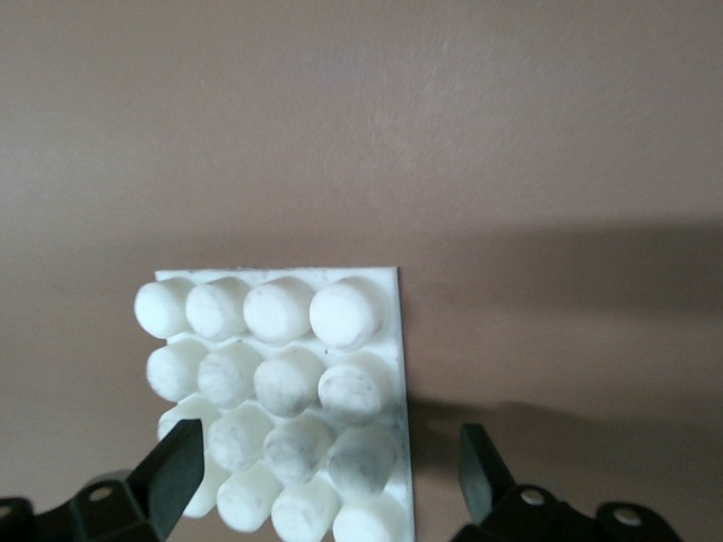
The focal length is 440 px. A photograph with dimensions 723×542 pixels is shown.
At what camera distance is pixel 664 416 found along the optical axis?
0.465 feet

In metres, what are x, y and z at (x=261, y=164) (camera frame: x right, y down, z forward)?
(-0.044, -0.046, 0.186)

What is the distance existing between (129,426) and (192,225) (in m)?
0.133

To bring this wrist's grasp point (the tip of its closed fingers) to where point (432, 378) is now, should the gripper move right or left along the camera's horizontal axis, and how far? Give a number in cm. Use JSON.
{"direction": "right", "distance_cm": 3.8}

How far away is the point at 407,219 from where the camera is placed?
0.165 m

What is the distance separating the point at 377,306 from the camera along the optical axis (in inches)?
6.43

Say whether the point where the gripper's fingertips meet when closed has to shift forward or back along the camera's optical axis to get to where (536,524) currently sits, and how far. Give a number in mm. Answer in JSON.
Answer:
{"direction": "back", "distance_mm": 68}

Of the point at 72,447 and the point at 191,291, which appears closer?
the point at 191,291

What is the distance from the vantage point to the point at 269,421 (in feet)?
0.615

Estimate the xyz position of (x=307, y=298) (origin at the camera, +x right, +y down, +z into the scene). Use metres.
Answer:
(-0.023, 0.010, 0.177)

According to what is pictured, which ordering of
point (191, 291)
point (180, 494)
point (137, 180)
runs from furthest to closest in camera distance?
point (137, 180), point (191, 291), point (180, 494)

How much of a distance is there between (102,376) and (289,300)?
0.159 meters

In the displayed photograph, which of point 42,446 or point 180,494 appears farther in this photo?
point 42,446

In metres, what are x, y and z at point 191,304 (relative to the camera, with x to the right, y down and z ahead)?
(-0.072, 0.013, 0.182)

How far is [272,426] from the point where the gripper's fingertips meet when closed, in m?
0.037

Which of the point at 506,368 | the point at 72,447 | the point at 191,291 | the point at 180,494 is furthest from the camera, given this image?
the point at 72,447

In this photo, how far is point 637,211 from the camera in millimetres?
134

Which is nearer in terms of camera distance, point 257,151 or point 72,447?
point 257,151

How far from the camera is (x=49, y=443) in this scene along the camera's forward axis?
0.288 meters

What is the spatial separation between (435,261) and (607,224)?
0.058 m

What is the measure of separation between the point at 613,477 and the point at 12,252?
33.5 centimetres

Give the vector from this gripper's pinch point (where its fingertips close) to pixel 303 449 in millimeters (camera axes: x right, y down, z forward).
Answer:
(-12, 8, 2)

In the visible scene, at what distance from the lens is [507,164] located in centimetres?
14.8

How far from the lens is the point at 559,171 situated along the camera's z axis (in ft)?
0.466

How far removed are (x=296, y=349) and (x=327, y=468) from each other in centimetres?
5.0

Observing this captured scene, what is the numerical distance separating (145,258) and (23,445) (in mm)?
195

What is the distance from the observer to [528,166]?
0.145m
